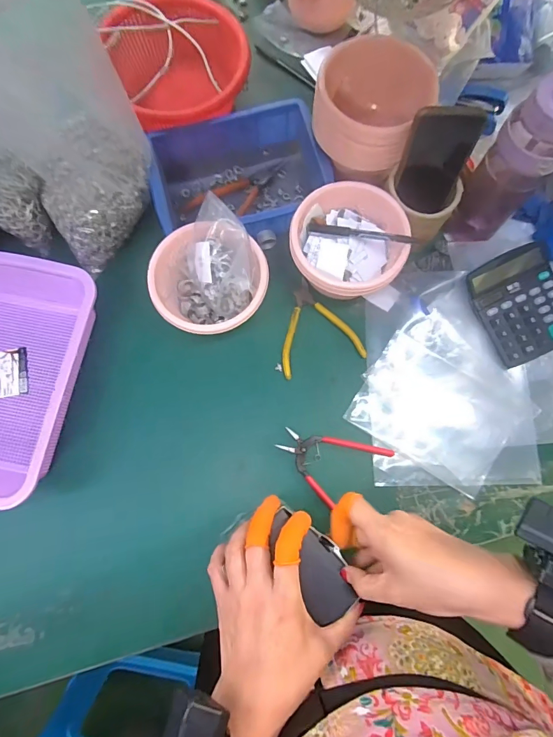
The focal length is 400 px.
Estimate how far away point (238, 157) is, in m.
0.560
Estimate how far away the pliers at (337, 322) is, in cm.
57.6
